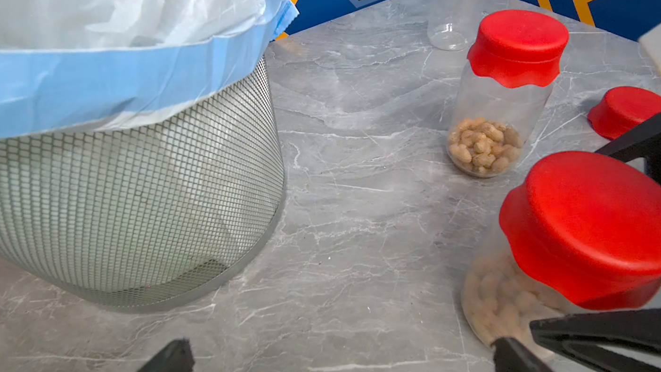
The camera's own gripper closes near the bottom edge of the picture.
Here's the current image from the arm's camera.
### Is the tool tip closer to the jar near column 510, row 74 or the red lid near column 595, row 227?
red lid

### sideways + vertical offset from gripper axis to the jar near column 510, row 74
12.9 cm right; 4.3 cm up

